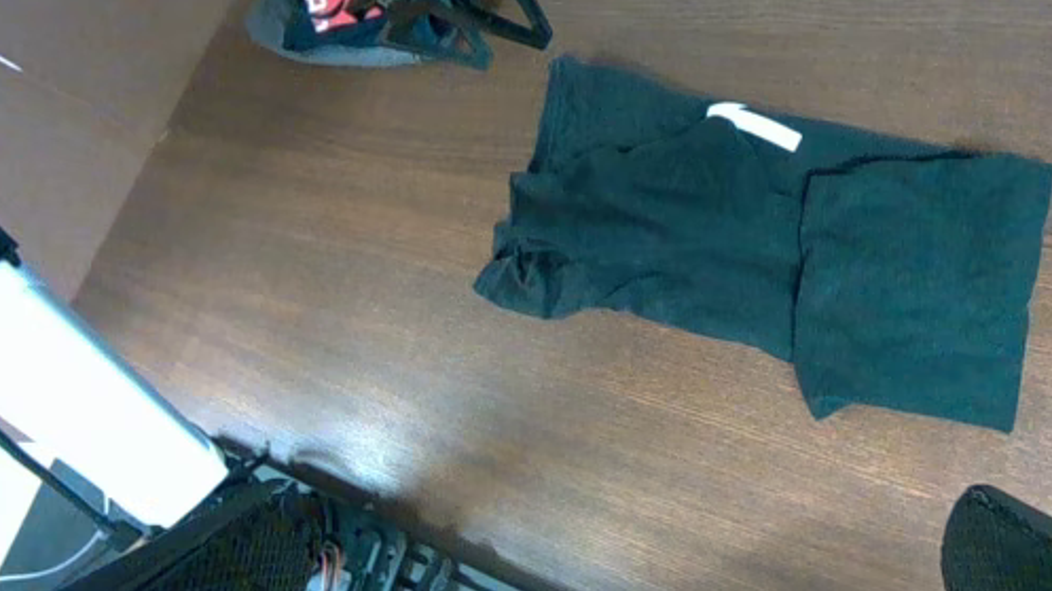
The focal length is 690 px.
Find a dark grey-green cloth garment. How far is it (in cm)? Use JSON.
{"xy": [837, 255], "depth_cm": 46.8}
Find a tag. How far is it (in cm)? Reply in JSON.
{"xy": [748, 121], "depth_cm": 55.1}
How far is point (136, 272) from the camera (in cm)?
83.2
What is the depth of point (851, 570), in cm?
42.6
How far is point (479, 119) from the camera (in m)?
0.70
